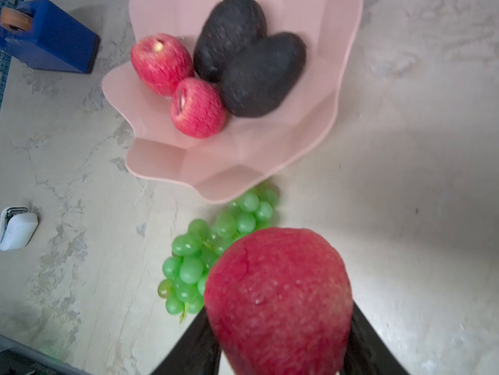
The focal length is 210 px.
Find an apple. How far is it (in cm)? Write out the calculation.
Location: (161, 57)
Edges: (141, 80), (182, 44)
Size in pixels = √((182 - 141)² + (80 - 44)²) = 55 px
Real size ≈ 5.3 cm
Depth = focal length · real size / size in pixels = 210 · 5.3 / 55 = 20.2 cm
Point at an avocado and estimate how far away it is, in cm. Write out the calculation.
Location: (234, 27)
Edges: (208, 18), (239, 52)
Size in pixels = √((239 - 208)² + (52 - 18)²) = 46 px
Real size ≈ 4.5 cm
Depth = focal length · real size / size in pixels = 210 · 4.5 / 46 = 20.5 cm
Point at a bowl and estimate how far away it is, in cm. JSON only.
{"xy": [219, 164], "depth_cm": 21.7}
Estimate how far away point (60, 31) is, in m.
0.293
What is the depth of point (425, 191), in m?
0.192
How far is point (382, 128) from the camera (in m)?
0.208
